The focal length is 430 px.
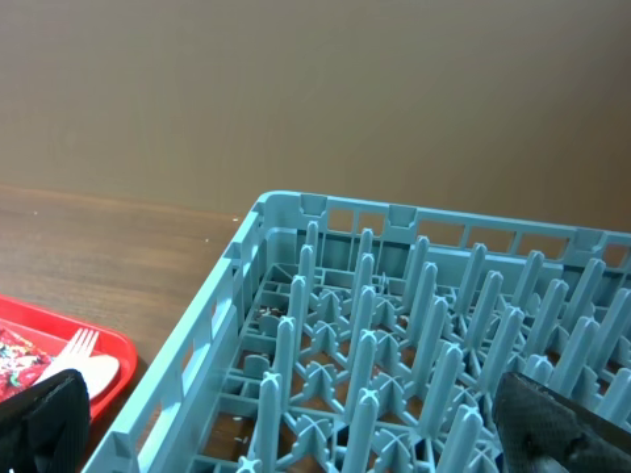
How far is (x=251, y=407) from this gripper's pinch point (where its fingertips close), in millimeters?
238

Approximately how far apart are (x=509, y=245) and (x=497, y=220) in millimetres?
33

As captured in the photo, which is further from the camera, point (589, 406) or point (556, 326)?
point (556, 326)

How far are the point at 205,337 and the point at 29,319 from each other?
205mm

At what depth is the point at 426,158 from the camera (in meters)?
0.58

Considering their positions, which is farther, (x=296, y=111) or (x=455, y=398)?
(x=296, y=111)

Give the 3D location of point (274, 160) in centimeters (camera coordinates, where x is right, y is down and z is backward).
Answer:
(-6.0, -10.7, -60.5)

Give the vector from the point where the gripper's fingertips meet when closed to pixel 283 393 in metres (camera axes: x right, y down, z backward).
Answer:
(-0.018, 0.079, -0.211)

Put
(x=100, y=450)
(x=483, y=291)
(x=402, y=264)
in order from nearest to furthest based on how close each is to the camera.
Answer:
(x=100, y=450)
(x=483, y=291)
(x=402, y=264)

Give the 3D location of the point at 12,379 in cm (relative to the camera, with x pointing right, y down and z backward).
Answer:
(-23.0, 10.9, -30.9)

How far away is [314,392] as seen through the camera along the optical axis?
322 mm

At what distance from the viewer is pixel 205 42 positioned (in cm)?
55.0

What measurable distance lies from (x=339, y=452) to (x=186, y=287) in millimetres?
256

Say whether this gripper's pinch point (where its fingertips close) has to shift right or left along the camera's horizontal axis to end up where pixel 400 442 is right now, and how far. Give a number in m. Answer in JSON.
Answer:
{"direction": "right", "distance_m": 0.062}

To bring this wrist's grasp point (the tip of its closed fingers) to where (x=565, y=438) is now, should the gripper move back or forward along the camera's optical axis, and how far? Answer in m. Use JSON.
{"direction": "back", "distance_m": 0.021}

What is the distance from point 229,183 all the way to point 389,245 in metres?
0.28

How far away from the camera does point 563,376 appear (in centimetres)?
34.6

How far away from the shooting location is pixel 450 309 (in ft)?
1.47

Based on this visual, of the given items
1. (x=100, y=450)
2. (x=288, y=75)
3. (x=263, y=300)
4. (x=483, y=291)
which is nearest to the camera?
(x=100, y=450)

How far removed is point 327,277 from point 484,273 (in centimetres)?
16.4

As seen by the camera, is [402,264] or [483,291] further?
[402,264]

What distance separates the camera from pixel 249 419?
310 mm

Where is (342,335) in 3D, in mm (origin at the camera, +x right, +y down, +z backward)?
(24, 91, -392)

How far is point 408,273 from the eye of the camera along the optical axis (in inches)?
17.62

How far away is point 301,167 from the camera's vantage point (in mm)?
604

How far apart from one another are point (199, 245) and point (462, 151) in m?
0.37

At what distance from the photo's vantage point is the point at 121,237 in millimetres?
550
